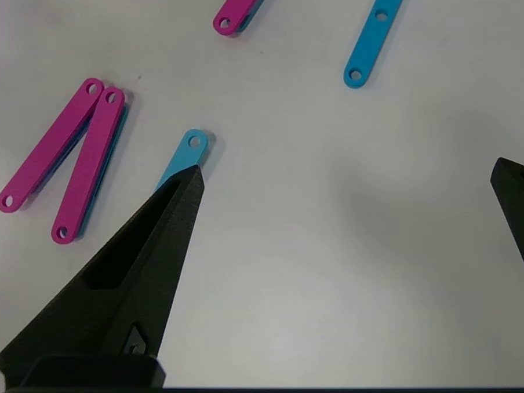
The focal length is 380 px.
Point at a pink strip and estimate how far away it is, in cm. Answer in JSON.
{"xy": [108, 111], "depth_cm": 29.6}
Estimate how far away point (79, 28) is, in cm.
32.7
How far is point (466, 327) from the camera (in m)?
0.249
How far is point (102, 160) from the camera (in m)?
0.295
